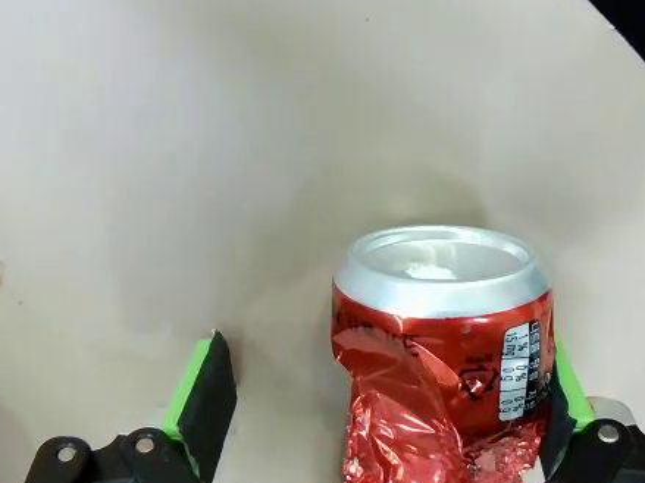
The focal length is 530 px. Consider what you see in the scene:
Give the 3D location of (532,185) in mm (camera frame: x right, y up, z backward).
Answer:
(61, 16, -147)

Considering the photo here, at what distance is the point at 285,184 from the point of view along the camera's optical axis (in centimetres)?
14.0

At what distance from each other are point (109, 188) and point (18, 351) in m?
0.062

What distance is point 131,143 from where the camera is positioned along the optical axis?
13.3 centimetres

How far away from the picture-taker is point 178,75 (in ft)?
0.424

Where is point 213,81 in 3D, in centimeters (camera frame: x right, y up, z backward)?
(-2.8, 4.1, -13.1)

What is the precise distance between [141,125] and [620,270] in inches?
6.08

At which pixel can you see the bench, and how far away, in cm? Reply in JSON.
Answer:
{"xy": [166, 112], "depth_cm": 13.2}

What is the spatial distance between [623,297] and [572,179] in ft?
0.160

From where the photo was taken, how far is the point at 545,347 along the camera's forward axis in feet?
0.361

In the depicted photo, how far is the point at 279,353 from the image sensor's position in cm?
15.3

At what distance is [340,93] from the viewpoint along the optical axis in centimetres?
13.5

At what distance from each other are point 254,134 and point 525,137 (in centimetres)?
7.6

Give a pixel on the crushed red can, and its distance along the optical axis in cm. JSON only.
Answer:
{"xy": [438, 331], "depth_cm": 10.5}

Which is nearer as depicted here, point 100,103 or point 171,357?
point 100,103

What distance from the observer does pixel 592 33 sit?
136 mm

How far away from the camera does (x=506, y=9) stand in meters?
0.132
